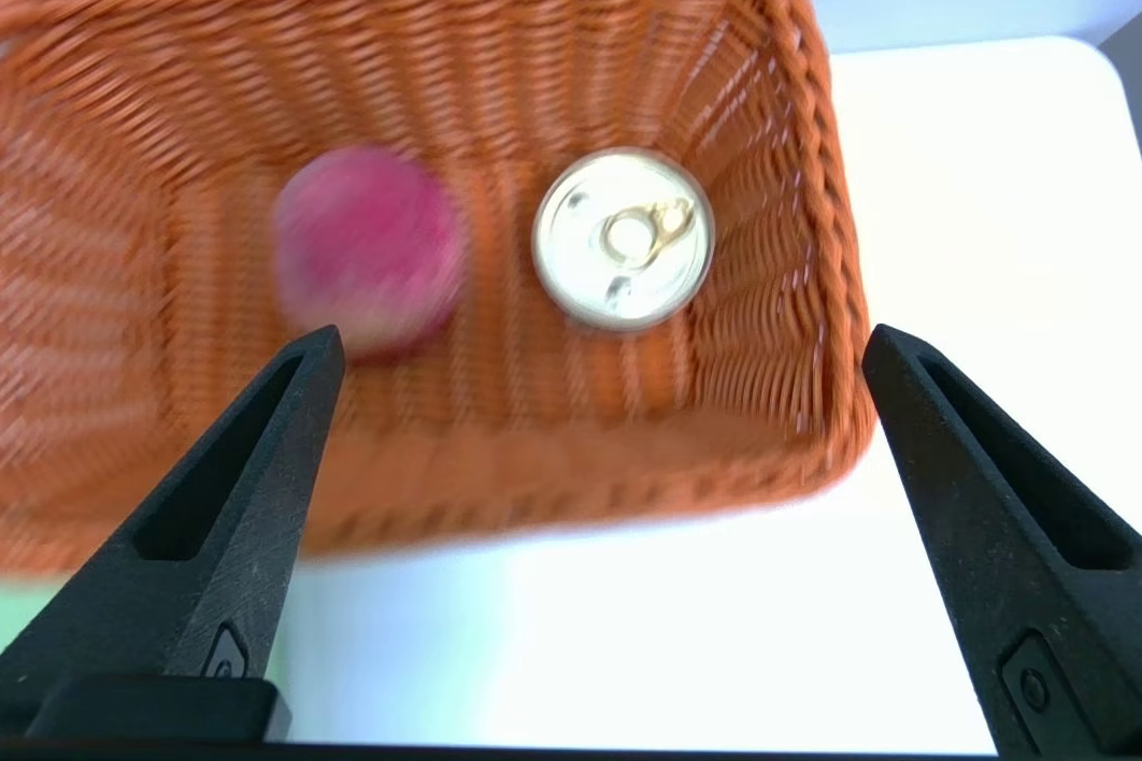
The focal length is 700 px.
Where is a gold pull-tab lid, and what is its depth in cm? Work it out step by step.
Position in the image: (643, 227)
Opposite edges: (610, 256), (679, 197)
Size in pixels = sqrt((679 - 610)**2 + (256 - 197)**2) = 91 px
True size ~ 3.8 cm
Depth = focal length * true size / size in pixels = 700 * 3.8 / 91 = 29.2 cm
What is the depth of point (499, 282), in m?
0.30
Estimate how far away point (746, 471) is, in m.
0.21
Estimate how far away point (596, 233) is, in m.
0.29
